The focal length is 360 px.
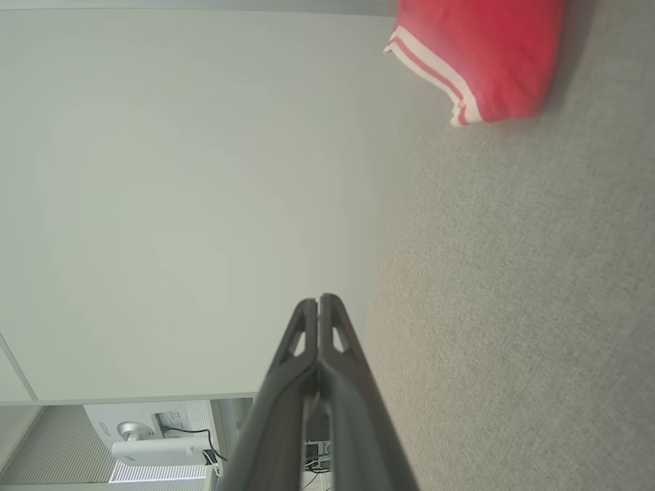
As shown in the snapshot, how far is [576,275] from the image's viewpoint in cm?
16.1

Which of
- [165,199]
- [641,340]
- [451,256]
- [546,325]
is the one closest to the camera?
[641,340]

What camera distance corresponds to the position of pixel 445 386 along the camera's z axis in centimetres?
27.6

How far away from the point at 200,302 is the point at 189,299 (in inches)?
1.01

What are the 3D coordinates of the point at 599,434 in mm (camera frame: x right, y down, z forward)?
(114, 79, 153)

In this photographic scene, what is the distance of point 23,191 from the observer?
0.626 m

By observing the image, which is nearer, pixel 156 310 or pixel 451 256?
pixel 451 256

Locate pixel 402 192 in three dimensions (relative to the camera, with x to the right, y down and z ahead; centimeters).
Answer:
(7.3, -5.1, 35.8)

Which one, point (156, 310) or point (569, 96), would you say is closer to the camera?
point (569, 96)

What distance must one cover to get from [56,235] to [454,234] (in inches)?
28.97

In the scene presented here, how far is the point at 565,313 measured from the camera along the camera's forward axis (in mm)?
167

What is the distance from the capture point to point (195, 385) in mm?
921

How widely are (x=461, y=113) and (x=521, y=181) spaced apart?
47 mm

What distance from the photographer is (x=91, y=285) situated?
28.95 inches

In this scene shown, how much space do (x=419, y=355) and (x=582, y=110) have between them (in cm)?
22.8

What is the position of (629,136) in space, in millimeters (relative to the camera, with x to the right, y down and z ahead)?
(113, -41, 136)

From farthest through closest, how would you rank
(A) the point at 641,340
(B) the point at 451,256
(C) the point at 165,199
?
(C) the point at 165,199 > (B) the point at 451,256 > (A) the point at 641,340

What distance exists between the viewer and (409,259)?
343 millimetres

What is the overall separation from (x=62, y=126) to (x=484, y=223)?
2.225ft

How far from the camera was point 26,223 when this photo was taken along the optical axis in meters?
0.654

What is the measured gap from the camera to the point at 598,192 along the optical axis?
0.150 metres

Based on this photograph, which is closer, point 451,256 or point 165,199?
point 451,256

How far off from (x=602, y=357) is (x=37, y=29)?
30.10 inches
